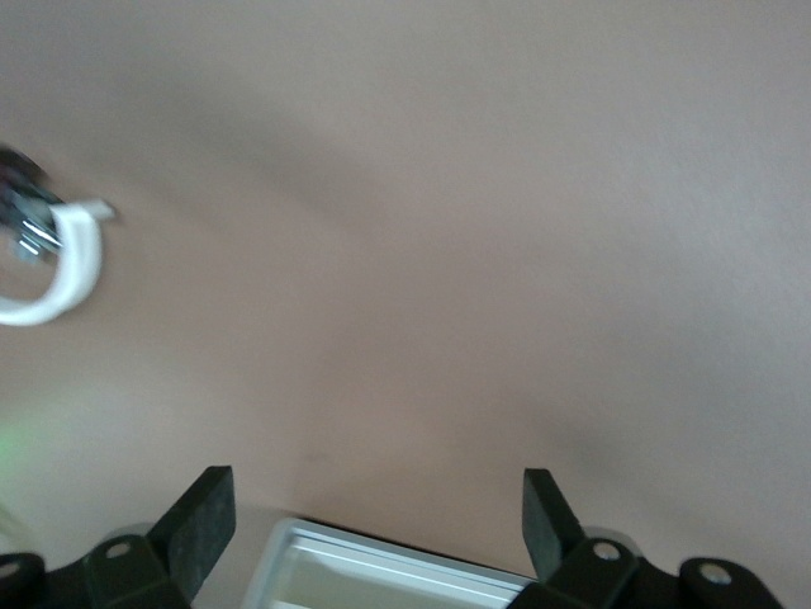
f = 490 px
Does the white curved clip near (71, 286) sit on the left-hand side of the gripper in this picture? Answer: Yep
in the cam frame, jaws up or down toward the white curved clip near (71, 286) Answer: Up
